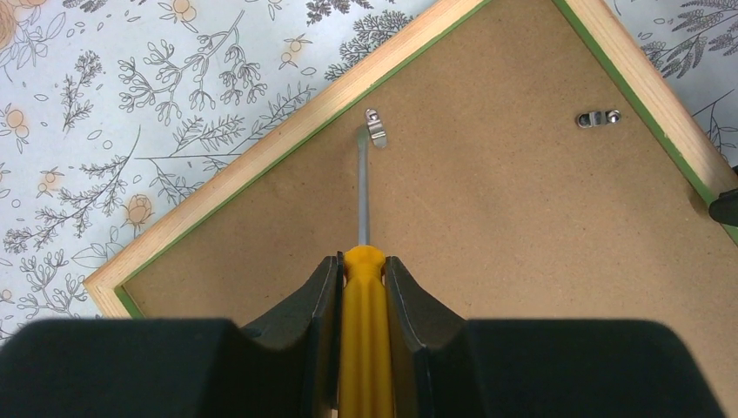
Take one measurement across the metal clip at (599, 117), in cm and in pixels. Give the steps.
True span ~ 2.2 cm
Edges: (577, 121), (619, 114)
Apparent span = sqrt((619 - 577)**2 + (121 - 114)**2) = 43 px
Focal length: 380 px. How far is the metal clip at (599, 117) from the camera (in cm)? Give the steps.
Depth = focal length * true span / apparent span = 380 * 2.2 / 43 = 19.4 cm
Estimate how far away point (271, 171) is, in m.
0.223
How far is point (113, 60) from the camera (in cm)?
24.2
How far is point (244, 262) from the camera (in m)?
0.227
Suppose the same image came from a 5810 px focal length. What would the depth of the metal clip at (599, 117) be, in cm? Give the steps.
Depth = focal length * true span / apparent span = 5810 * 2.2 / 43 = 297.3 cm
